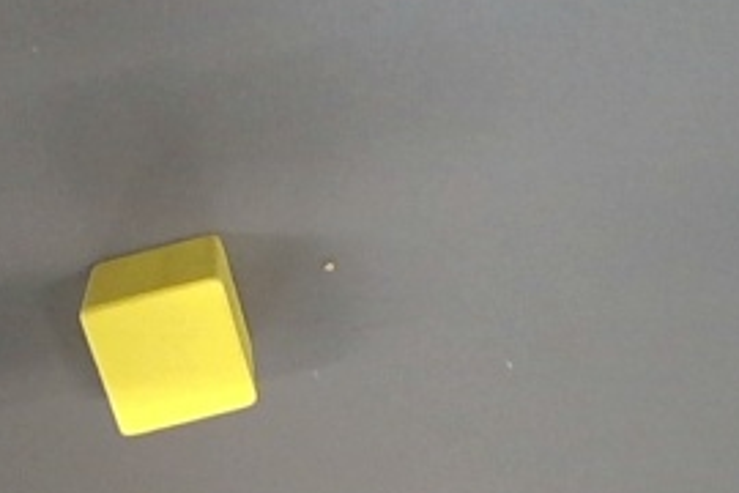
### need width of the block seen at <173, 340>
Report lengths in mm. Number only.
53

